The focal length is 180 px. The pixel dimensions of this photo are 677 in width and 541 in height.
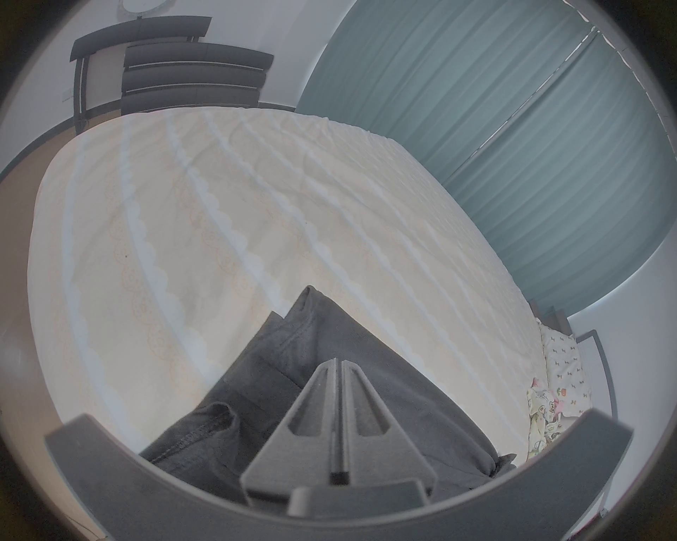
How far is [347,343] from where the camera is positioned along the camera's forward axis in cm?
14.5

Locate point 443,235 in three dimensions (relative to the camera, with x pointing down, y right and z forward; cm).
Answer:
(-9.2, 27.8, 43.7)

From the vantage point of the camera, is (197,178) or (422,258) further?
(422,258)

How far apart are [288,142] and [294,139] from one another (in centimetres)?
2.7

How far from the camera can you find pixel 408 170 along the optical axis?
0.674 meters

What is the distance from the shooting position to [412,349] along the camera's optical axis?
0.203 m

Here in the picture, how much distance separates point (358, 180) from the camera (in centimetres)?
35.1

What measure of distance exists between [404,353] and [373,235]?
0.555ft

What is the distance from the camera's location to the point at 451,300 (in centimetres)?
30.1

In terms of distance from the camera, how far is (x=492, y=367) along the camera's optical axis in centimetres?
27.9

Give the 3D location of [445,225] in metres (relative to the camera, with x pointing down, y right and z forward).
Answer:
(-0.145, 0.346, 0.527)

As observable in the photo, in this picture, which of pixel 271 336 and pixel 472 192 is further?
pixel 472 192

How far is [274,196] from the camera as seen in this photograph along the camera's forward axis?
8.40 inches

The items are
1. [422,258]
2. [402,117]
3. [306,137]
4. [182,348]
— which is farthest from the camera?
[402,117]

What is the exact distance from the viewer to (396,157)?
71.2 centimetres

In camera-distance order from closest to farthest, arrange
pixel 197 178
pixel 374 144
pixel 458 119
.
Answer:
pixel 197 178 → pixel 374 144 → pixel 458 119

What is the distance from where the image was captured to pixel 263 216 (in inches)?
7.45

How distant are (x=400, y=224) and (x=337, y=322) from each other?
0.267m

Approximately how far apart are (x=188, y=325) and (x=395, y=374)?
0.186m

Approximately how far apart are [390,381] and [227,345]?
5.72 inches

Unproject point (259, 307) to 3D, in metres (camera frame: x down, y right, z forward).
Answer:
(0.031, -0.065, 0.143)

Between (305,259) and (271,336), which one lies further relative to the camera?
(305,259)

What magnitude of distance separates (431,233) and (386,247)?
205 millimetres
